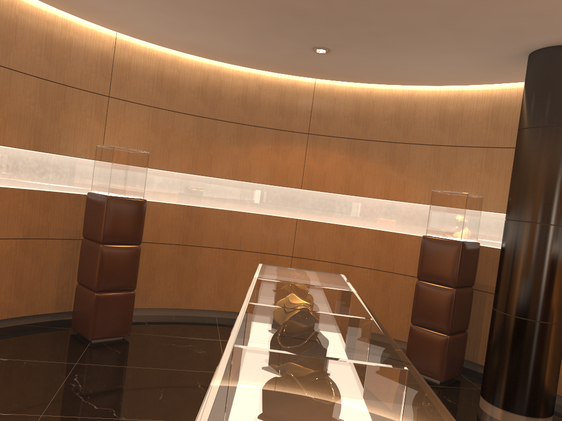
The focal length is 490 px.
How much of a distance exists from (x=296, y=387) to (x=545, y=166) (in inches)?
149

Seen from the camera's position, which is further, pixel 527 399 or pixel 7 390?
pixel 527 399

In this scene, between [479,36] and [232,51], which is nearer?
[479,36]

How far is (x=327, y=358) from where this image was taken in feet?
4.96

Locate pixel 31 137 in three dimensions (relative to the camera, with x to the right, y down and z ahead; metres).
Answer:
(-2.55, -0.74, 4.98)

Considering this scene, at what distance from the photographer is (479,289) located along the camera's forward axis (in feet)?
18.5

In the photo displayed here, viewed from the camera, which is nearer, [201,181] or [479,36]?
[479,36]

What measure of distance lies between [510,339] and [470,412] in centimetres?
77

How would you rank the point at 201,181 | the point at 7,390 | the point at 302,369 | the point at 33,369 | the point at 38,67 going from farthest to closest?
the point at 201,181 → the point at 38,67 → the point at 33,369 → the point at 7,390 → the point at 302,369

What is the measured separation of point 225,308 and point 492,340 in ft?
11.0

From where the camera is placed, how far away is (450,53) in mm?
4739

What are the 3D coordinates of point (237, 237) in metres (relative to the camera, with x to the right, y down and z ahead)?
(-0.58, 0.36, 6.47)

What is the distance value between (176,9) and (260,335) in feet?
12.4

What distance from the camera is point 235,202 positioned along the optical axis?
6448mm

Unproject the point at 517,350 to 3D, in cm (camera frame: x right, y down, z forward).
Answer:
(206, 122, 423)

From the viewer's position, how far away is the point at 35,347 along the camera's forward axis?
4597 mm

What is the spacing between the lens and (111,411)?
353cm

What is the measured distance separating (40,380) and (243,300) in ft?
9.82

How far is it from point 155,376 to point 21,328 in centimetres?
181

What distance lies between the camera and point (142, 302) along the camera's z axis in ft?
20.0

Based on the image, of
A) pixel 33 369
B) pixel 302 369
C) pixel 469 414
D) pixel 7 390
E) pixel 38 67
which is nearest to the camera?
pixel 302 369

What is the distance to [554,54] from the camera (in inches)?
165

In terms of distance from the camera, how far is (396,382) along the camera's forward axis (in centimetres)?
138
